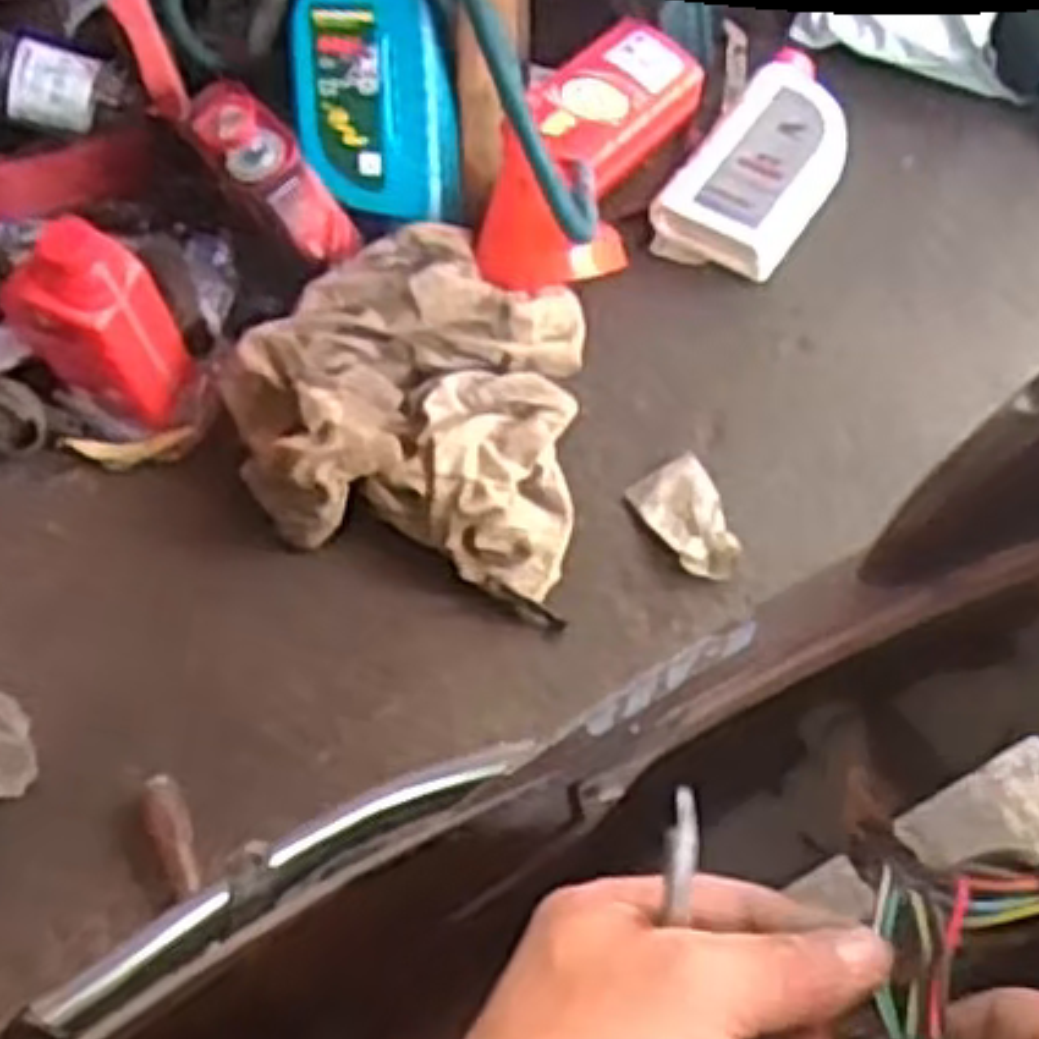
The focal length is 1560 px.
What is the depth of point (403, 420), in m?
1.203
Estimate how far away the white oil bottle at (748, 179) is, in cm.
141.4
